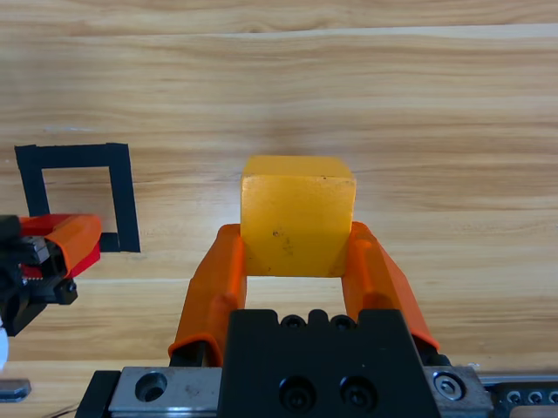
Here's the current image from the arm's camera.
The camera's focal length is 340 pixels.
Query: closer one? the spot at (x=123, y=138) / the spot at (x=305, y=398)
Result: The spot at (x=305, y=398).
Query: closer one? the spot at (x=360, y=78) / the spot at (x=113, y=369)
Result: The spot at (x=360, y=78).
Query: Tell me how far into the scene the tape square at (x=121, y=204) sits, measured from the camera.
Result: Somewhere near 31.4 cm.
